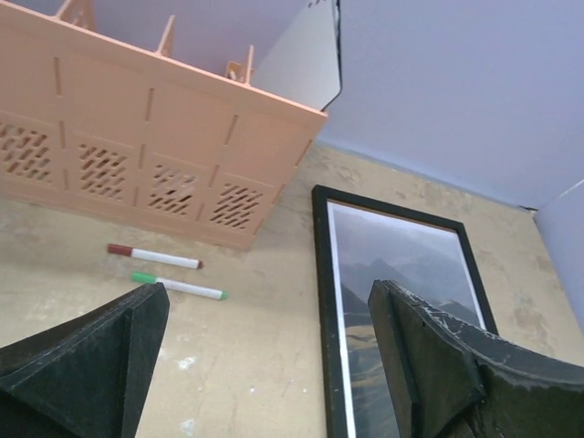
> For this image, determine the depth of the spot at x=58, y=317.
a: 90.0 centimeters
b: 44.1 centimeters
b
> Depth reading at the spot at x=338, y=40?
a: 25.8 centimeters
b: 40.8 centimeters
b
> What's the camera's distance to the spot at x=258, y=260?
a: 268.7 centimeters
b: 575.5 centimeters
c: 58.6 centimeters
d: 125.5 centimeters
c
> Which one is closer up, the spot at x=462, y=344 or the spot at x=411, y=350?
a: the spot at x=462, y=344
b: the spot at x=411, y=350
a
